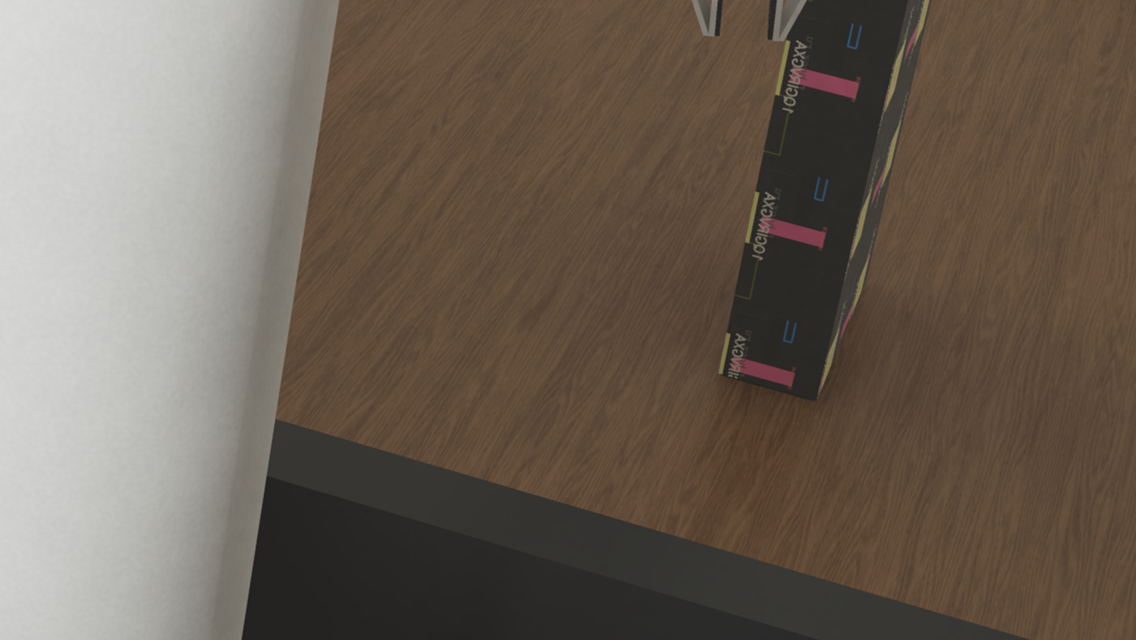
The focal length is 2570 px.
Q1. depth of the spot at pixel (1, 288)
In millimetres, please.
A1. 336 millimetres.

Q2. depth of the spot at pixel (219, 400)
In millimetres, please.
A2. 357 millimetres.

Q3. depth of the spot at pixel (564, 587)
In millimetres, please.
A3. 526 millimetres.

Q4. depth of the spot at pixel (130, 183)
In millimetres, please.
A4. 332 millimetres.

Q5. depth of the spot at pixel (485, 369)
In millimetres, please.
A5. 2498 millimetres.

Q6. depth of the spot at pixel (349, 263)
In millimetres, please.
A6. 2630 millimetres.

